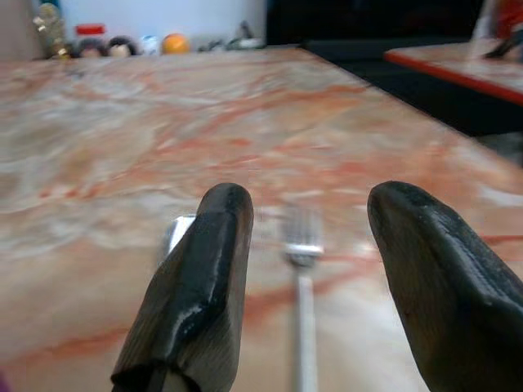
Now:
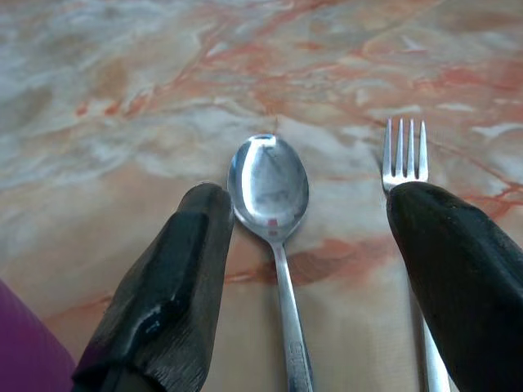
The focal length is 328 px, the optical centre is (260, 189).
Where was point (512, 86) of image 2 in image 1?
[388, 175]
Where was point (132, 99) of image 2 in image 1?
[91, 184]
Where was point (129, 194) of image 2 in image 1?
[80, 263]
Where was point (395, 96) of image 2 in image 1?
[302, 182]
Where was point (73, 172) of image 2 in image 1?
[32, 246]
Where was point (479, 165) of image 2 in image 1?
[356, 234]
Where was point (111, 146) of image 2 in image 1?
[68, 224]
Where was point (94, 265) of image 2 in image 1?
[42, 322]
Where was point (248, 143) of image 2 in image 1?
[176, 221]
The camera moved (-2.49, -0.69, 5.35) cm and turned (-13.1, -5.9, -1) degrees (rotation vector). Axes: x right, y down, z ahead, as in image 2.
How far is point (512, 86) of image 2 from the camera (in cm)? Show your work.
Match in image 1: (388, 175)
Lens distortion: small
Corrected for the turn = (388, 175) rotated by (13.1, 5.9, 1) degrees = (435, 98)
Disparity in x = 435 - 512 = -77 px
Pixels from centre = 435 - 260 = 175 px
Depth = (focal length * move right - pixels from centre * move ahead) / disparity = (328 * (-2.49) - 175 * 5.35) / (-77) = (-816.72 - 936.25) / (-77) = -1752.97 / (-77) = 22.8 cm
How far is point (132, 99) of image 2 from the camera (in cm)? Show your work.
Match in image 1: (91, 184)
Lens distortion: small
Corrected for the turn = (91, 184) rotated by (13.1, 5.9, 1) degrees = (128, 107)
Disparity in y = 107 - 99 = 8 px, too small to triangulate
Depth ~ 24.8 cm
